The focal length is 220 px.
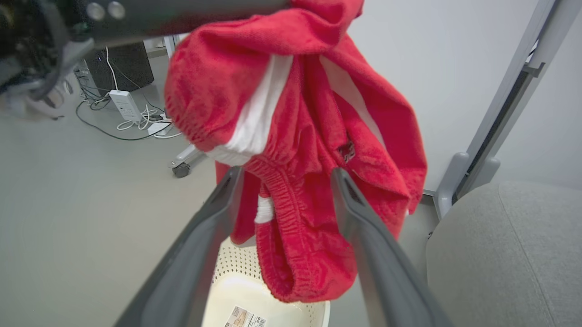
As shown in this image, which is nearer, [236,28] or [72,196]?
[236,28]

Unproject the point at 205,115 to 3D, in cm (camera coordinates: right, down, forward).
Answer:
(-3.0, -1.7, 7.9)

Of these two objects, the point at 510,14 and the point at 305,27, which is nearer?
the point at 305,27

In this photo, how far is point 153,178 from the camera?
881mm

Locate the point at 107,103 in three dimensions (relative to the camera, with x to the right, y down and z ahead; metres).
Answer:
(-1.259, -0.411, 1.511)

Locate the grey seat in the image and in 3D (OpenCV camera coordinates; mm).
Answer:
(509, 245), at (299, 112, 281)

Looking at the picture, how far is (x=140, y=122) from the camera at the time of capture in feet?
4.117

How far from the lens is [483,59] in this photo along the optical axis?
495mm

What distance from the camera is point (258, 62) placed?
0.273 feet

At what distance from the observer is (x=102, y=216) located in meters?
0.724

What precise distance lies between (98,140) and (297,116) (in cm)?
143.2

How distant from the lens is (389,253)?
0.211 ft

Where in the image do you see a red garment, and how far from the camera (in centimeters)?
(299, 136), 11.4 centimeters

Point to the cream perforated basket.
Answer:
(237,295)

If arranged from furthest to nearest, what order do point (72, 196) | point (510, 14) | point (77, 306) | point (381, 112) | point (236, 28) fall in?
point (72, 196), point (77, 306), point (510, 14), point (381, 112), point (236, 28)

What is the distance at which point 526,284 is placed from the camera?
233mm

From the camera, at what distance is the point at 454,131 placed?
604mm

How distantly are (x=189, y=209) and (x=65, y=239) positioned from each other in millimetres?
371

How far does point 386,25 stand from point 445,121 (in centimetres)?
30.2
